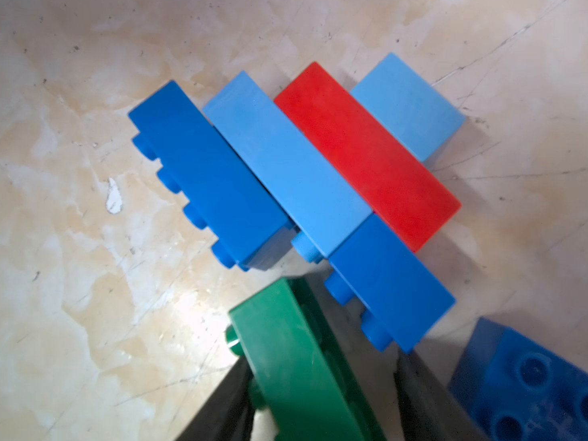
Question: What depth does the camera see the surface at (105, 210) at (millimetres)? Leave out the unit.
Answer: 135

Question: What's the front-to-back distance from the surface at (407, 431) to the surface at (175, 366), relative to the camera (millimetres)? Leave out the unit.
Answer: 27

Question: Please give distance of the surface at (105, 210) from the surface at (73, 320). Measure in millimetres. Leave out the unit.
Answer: 46

